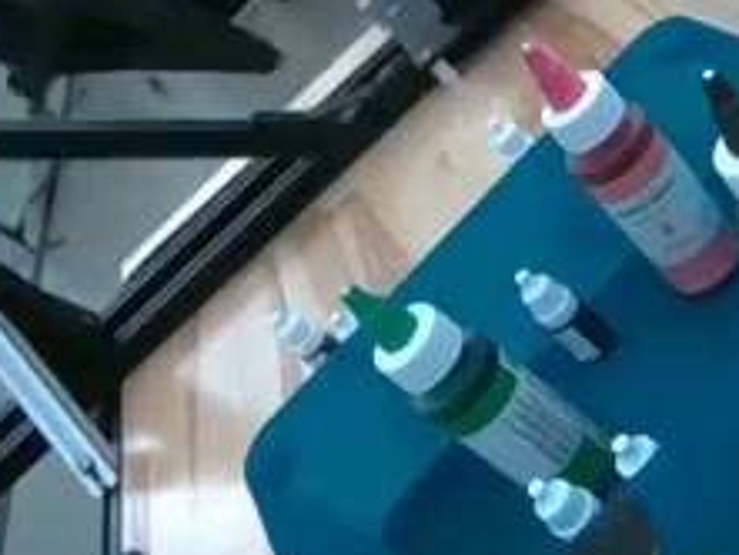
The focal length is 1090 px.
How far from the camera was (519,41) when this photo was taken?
691 millimetres

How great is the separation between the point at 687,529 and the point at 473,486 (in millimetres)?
152

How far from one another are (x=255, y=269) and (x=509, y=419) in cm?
41.5

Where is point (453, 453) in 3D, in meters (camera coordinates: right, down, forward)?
(0.036, 0.076, 0.472)

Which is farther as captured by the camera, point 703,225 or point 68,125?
point 68,125

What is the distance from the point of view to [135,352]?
79.9 cm

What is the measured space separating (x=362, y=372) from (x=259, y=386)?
204 millimetres

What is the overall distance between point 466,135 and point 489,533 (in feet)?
0.991

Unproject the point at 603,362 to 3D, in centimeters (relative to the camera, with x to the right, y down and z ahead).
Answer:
(9.5, 3.5, 43.8)

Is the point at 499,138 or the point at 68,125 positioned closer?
the point at 499,138

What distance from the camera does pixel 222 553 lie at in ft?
1.852

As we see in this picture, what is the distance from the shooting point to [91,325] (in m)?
0.797

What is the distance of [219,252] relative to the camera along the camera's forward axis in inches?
30.65

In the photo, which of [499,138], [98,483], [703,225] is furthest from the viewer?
[98,483]

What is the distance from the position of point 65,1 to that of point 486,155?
1.047 ft

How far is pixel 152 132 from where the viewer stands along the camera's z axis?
73.7 cm

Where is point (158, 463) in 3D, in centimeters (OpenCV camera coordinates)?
(-11.8, 10.9, 67.8)

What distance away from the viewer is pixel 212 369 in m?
0.706

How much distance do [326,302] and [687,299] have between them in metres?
0.275

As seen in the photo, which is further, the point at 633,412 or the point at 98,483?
the point at 98,483

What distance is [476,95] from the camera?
27.04 inches

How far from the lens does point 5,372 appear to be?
0.739m

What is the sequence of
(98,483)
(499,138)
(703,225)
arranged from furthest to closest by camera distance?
1. (98,483)
2. (499,138)
3. (703,225)
